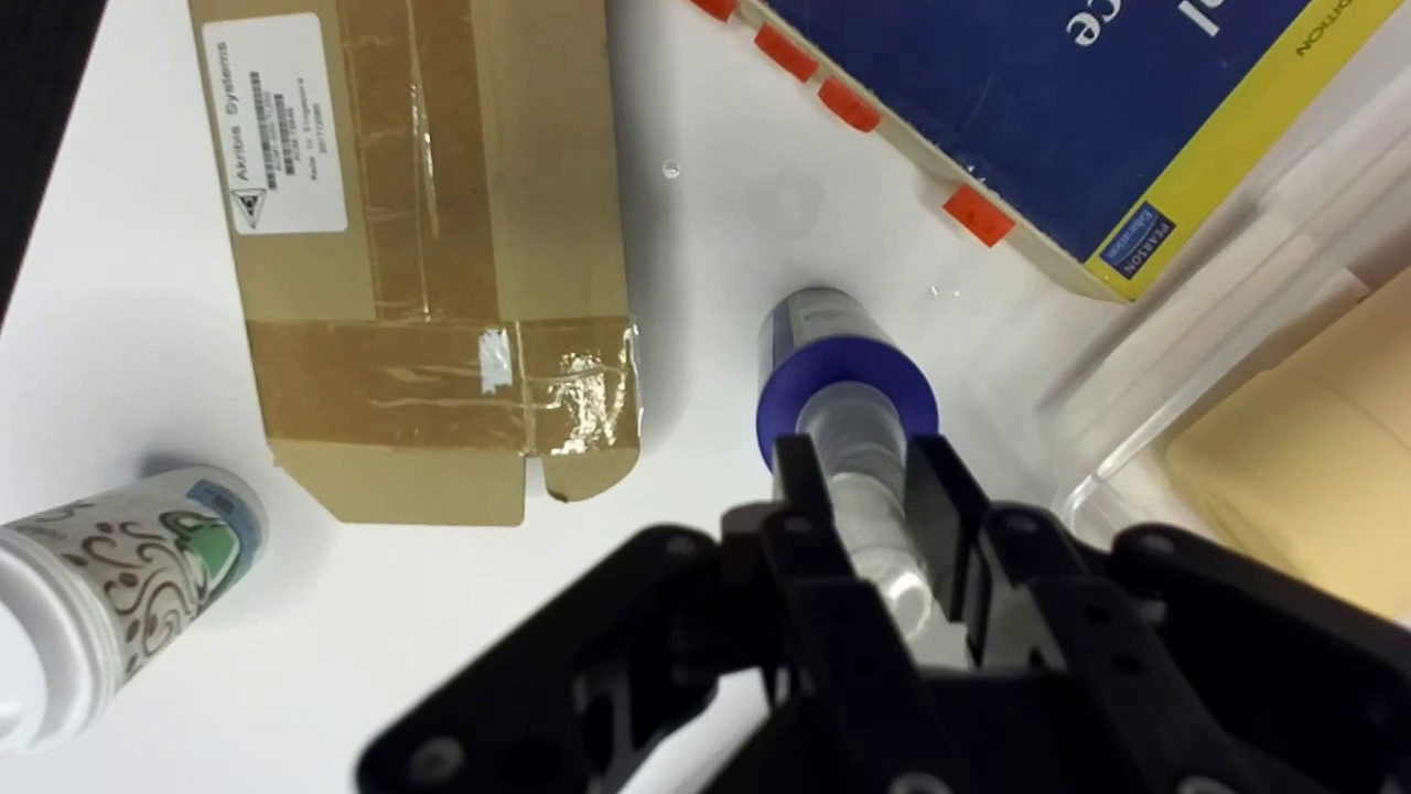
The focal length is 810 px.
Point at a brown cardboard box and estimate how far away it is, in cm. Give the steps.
Position in the image: (433, 282)
Edges: (238, 272), (621, 238)
Span in the image = sqrt((621 - 238)^2 + (272 - 238)^2) = 385 px
Physical span: about 15.1 cm
Depth = focal length * physical span / span in the image = 810 * 15.1 / 385 = 31.8 cm
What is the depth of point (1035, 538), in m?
0.12
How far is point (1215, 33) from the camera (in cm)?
28.6
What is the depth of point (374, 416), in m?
0.32
